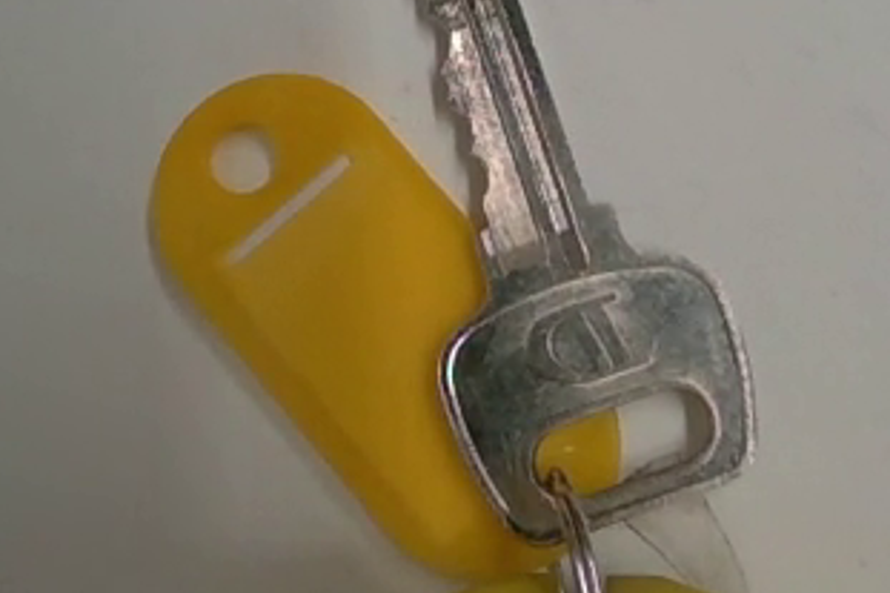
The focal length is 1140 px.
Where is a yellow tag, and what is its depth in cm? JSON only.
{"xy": [333, 270], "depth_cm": 9.7}
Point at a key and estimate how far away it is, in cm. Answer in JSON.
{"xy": [588, 328], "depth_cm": 9.5}
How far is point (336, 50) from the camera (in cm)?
9.9
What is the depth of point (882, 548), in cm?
9.3
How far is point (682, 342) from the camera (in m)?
0.095
